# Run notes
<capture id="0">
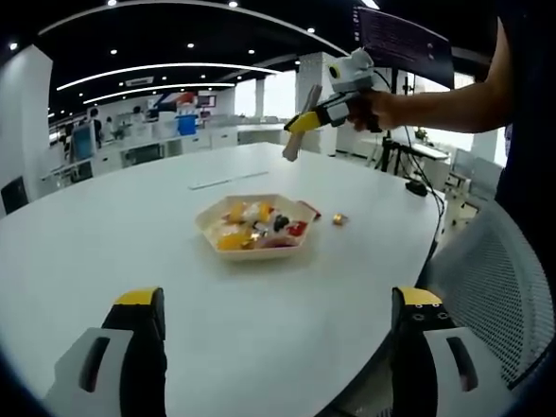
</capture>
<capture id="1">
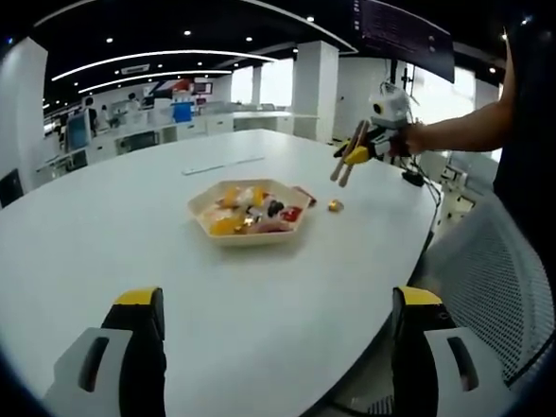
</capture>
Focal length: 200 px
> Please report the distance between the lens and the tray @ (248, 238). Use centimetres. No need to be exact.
approx. 28 cm
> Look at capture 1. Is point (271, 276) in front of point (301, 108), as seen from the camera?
yes
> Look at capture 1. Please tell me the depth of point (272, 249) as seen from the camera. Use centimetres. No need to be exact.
approx. 30 cm
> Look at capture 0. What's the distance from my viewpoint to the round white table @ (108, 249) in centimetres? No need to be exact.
approx. 28 cm
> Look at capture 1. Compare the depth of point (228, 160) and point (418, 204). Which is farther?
point (228, 160)
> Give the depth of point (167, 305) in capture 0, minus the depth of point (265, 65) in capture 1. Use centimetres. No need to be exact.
-479 cm
